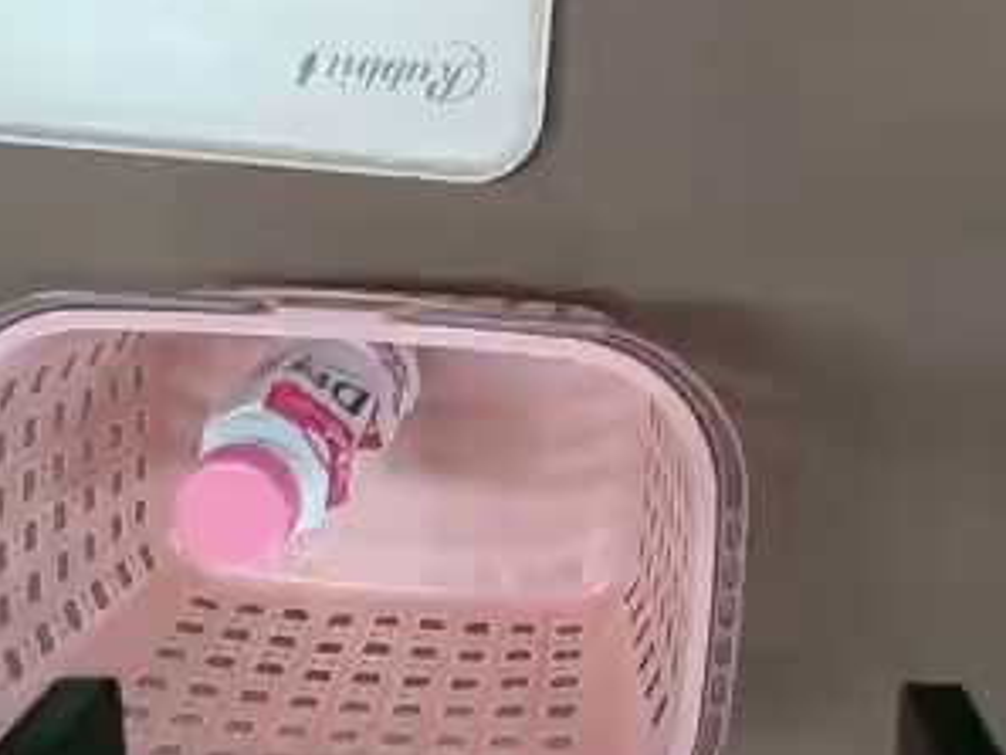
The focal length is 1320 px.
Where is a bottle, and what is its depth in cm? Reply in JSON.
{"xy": [323, 407], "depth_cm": 49.3}
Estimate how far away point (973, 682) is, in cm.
65.2
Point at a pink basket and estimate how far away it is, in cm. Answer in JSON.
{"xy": [489, 655], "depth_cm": 61.5}
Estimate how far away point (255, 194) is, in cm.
62.2
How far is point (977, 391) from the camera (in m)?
0.628
